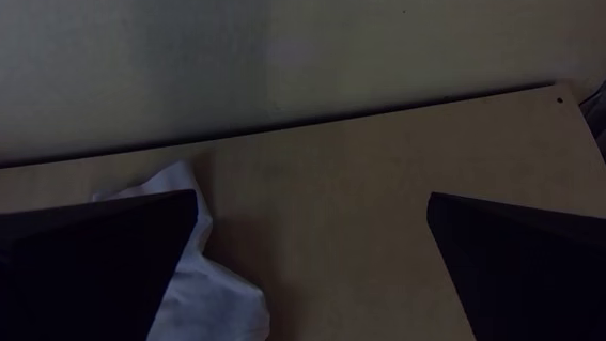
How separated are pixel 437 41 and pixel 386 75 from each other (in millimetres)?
54

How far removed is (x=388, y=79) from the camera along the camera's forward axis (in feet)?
0.996

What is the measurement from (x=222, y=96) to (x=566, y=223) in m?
0.284

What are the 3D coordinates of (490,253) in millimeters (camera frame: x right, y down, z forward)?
(42, 21, 75)

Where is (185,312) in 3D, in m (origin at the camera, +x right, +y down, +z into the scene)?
(-0.092, 0.116, 0.268)

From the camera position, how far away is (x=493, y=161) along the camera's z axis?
29.1cm

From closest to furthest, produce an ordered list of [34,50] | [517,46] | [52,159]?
1. [34,50]
2. [517,46]
3. [52,159]

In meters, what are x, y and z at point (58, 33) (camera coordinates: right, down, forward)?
(-0.189, -0.095, 0.221)

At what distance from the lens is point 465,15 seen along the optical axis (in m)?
0.244

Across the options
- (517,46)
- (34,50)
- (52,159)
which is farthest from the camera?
(52,159)

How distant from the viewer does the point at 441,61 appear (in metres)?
0.288

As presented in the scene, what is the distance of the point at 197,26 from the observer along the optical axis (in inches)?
9.24

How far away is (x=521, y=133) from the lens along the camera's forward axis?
11.72 inches

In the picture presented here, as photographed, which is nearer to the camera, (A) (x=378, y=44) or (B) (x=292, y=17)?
(B) (x=292, y=17)

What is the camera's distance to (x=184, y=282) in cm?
27.7

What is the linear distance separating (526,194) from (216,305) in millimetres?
269

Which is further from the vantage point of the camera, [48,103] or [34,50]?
[48,103]

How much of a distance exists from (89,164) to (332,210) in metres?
0.252

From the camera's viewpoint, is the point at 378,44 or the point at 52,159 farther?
the point at 52,159

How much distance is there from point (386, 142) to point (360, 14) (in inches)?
4.61

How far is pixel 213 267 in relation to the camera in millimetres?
262

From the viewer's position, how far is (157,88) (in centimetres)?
28.8

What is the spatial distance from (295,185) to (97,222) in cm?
24.4
